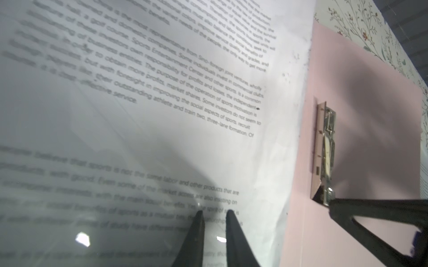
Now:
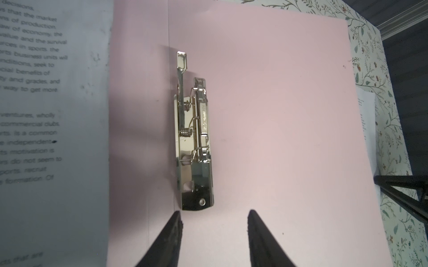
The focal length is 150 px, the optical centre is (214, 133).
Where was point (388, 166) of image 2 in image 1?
out of view
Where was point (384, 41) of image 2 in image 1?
out of view
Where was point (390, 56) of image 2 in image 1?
out of view
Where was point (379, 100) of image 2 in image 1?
out of view
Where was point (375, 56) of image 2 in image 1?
out of view
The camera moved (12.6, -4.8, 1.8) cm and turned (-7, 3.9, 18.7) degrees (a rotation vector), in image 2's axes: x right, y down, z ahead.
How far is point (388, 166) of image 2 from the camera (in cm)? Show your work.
In image 1: out of view, so can't triangulate
Depth by eye ≈ 36.1 cm
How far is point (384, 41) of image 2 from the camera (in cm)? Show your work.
In image 1: out of view, so can't triangulate
Depth by eye ≈ 53.6 cm
